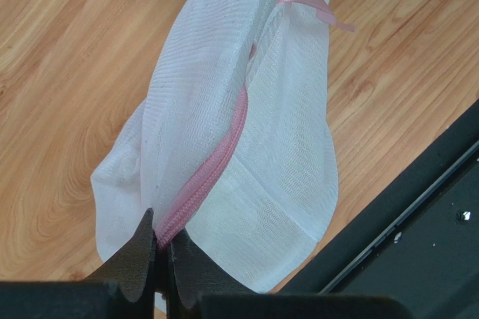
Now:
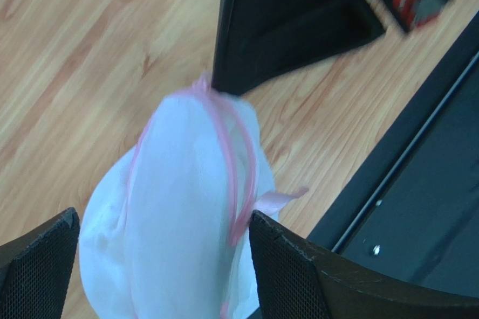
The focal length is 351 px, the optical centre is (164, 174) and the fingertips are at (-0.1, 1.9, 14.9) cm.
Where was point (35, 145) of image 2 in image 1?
[62, 58]
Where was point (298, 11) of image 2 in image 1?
out of view
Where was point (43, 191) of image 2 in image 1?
[70, 113]
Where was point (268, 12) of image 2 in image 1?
out of view
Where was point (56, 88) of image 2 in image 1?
out of view
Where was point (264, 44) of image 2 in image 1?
out of view
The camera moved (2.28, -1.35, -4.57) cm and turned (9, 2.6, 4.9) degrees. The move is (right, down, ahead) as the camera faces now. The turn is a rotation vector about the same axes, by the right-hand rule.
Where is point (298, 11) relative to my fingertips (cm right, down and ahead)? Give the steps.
In image 1: out of view, so can't triangulate
Estimated depth ≈ 13.6 cm
Right of the camera = (x − centre x) × depth / focal length = (298 − 164) × 13.6 / 351 = 5.2 cm
Down from the camera = (y − centre y) × depth / focal length = (11 − 174) × 13.6 / 351 = -6.3 cm
Offset = (right, down, depth) − fingertips = (5.2, -6.3, 13.6) − (-0.1, 1.9, 14.9) = (5.3, -8.2, -1.3) cm
Between the fingers? no
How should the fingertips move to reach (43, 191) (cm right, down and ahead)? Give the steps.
In image 1: (70, 113)
Lens distortion: small
Without the rotation = (70, 113) rotated by (-9, -2.6, -4.9) degrees = (52, 177)
Parallax in y = 177 − 191 = -14 px
Pixels from centre = 177 − 174 = 3 px
Depth = (focal length × move down − pixels from centre × move ahead) / parallax = (351 × (-1.35) − 3 × (-4.57)) / (-14) = (-473.85 − (-13.71)) / (-14) = -460.14 / (-14) = 32.9 cm
Right of the camera = (x − centre x) × depth / focal length = (43 − 164) × 32.9 / 351 = -11.3 cm
Down from the camera = (y − centre y) × depth / focal length = (191 − 174) × 32.9 / 351 = 1.6 cm
Offset = (right, down, depth) − fingertips = (-11.3, 1.6, 32.9) − (-0.1, 1.9, 14.9) = (-11.2, -0.3, 18.0) cm
Between the fingers? no
